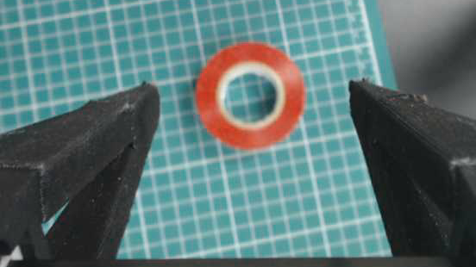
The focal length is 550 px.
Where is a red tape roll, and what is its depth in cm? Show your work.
Position in the image: (240, 59)
Opposite edges: (203, 69), (297, 121)
Span in pixels = sqrt((297 - 203)^2 + (121 - 69)^2) = 107 px
Physical span: about 6.0 cm
Depth = focal length * physical span / span in pixels = 550 * 6.0 / 107 = 30.8 cm
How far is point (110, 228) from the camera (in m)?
0.127
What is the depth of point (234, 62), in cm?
30.8
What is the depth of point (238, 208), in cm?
31.6
